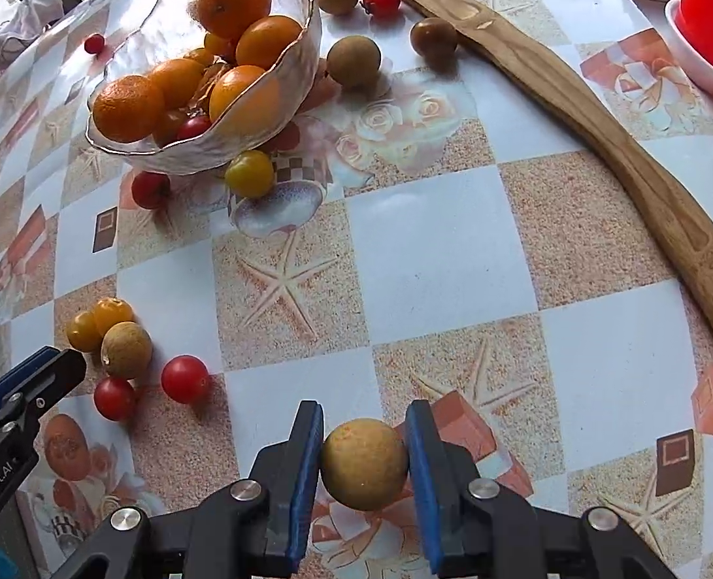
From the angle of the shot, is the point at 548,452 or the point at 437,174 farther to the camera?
the point at 437,174

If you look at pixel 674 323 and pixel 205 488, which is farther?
pixel 205 488

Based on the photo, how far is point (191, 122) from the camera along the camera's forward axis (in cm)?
17.0

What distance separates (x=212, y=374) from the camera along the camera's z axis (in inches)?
6.49

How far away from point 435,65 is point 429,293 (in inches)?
4.46

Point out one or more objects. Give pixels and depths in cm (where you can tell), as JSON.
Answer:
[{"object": "long wooden board", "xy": [600, 140], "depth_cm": 13.4}, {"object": "glass bowl", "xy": [299, 55]}, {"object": "yellow tomato", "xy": [249, 173], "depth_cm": 16.1}, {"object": "worktop", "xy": [437, 258], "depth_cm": 15.2}, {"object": "tan round fruit", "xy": [364, 463], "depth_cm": 9.7}]

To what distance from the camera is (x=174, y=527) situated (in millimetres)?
62

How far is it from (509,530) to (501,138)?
0.491 feet

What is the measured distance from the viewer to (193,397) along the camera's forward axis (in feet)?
0.50

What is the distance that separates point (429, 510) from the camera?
71mm

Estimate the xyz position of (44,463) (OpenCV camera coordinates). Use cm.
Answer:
(-20.3, 10.8, 18.3)

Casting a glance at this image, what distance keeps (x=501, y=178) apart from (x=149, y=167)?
6.04 inches

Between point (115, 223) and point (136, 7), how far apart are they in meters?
0.24

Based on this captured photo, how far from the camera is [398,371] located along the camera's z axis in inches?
5.80

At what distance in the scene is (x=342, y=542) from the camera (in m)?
0.14

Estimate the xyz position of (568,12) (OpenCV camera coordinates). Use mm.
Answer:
(114, -154, 159)

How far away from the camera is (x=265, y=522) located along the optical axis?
0.07 meters

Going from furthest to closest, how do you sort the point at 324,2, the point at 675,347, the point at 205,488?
the point at 324,2
the point at 205,488
the point at 675,347
